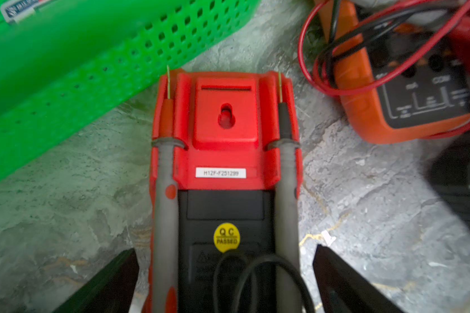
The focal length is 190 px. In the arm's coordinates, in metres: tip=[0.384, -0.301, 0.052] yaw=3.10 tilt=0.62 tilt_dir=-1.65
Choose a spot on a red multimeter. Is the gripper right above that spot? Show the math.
Red multimeter: pixel (224, 156)
Spot straight below the gripper: (225, 255)
Error right in the picture: about -0.001 m
Error up in the picture: about 0.046 m
Picture right, in the arm's axes = (cos(yaw), sin(yaw)) = (cos(3.10), sin(3.10)) = (-0.999, 0.042)
Picture up, in the arm's axes = (-sin(yaw), cos(yaw)) = (-0.042, -0.999)
Move = error right * picture right + error up * picture up = -0.001 * (-0.999, 0.042) + 0.046 * (-0.042, -0.999) = (-0.001, -0.046) m
Target = tip + move = (0.384, -0.301) + (-0.001, -0.046) = (0.383, -0.347) m
Distance to move = sqrt((-0.001)^2 + (-0.046)^2) = 0.046 m
Lined up (within 0.02 m)? 0.046 >= 0.02, so no
